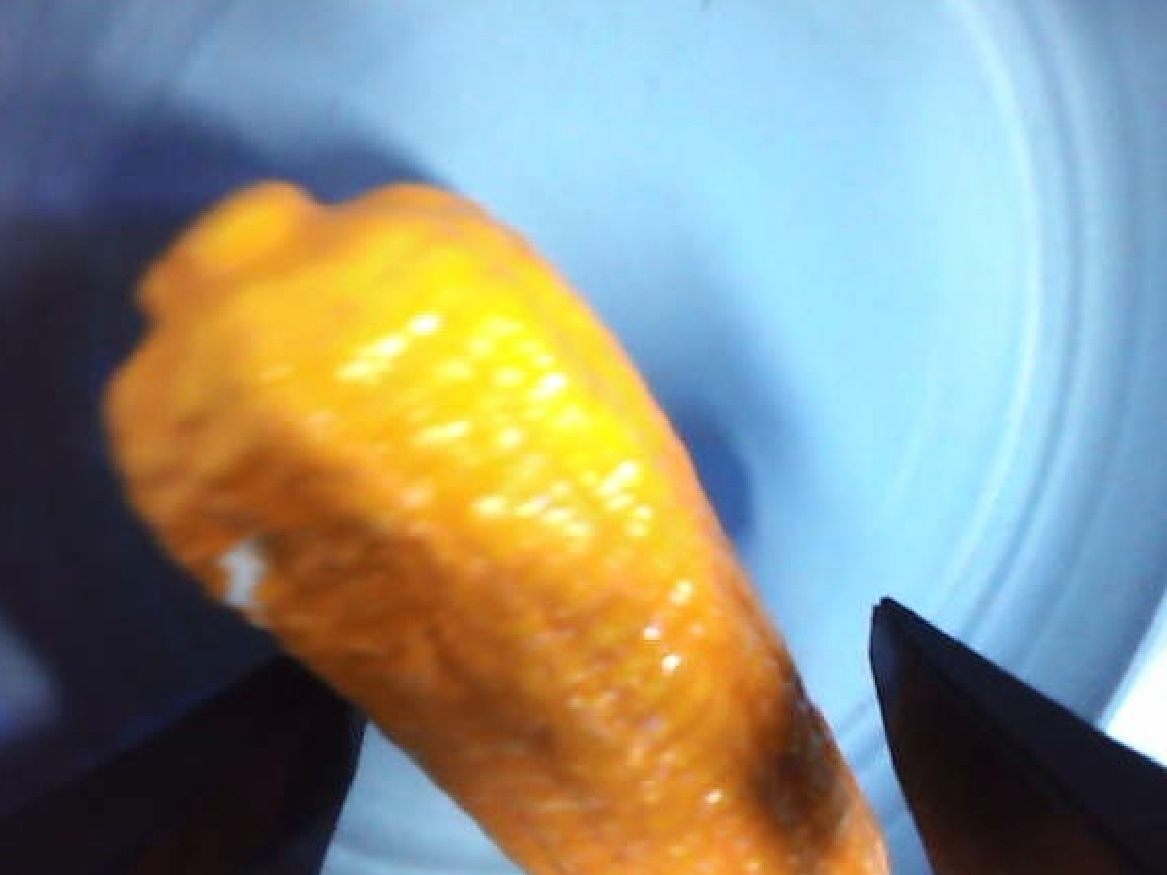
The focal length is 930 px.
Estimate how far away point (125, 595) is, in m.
0.118
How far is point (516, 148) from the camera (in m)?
0.129
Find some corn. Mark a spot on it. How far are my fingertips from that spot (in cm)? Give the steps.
Where the fingertips would meet: at (633, 629), depth ≈ 12.3 cm
Corn: at (467, 528), depth ≈ 8.6 cm
Ahead = object depth - fingertip depth = 8.6 - 12.3 = -3.7 cm
Right of the fingertips ≈ -1.6 cm
Down from the fingertips ≈ -1.8 cm
Straight-line distance = √(ahead² + right² + down²) = √((-3.7)² + (-1.6)² + (-1.8)²) = 4.4 cm
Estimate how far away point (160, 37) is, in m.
0.106
